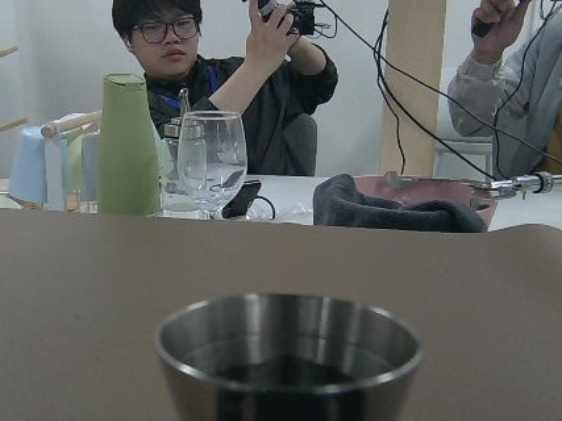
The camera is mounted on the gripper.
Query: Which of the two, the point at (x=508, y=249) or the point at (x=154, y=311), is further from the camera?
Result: the point at (x=508, y=249)
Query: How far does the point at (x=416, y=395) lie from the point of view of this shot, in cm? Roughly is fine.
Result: ~31 cm
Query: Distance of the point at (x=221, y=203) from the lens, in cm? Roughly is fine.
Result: ~67 cm
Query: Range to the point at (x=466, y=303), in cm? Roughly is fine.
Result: ~42 cm
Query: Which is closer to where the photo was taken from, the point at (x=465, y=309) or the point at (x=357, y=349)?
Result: the point at (x=357, y=349)
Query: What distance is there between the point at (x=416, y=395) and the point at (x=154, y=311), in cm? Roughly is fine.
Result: ~17 cm
